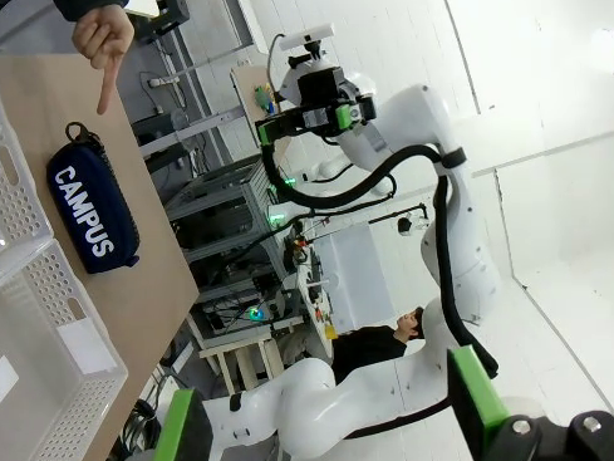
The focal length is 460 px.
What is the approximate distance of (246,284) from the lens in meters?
2.565

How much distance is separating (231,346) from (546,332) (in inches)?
92.40

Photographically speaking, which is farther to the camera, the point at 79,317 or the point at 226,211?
the point at 226,211

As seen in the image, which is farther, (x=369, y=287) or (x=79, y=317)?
(x=369, y=287)

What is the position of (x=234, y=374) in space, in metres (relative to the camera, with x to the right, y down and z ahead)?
(-0.467, 0.924, 2.796)

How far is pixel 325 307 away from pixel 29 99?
2.135 metres

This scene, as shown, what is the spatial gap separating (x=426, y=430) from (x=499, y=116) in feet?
8.361

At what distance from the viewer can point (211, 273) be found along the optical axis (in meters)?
2.639

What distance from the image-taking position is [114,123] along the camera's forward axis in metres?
0.834

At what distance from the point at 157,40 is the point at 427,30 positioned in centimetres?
216.6

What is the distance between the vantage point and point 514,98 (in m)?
3.462

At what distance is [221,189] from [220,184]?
9.1cm

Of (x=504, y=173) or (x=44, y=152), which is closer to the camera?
(x=44, y=152)

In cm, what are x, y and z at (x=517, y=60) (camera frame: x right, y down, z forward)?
(175.2, -142.2, 334.3)

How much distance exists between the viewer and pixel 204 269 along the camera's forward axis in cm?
264.3

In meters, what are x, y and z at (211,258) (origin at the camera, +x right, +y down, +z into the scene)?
(-0.555, 0.159, 2.607)

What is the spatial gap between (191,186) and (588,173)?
339.0 cm

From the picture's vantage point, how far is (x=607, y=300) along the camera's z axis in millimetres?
3063

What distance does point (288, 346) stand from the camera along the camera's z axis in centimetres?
312.5

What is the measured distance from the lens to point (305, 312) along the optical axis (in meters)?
2.674

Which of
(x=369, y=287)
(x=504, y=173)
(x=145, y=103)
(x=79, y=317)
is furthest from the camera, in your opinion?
(x=504, y=173)

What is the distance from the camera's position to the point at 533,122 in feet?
11.507

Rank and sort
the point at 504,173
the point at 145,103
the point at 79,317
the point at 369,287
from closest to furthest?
the point at 79,317 → the point at 369,287 → the point at 145,103 → the point at 504,173
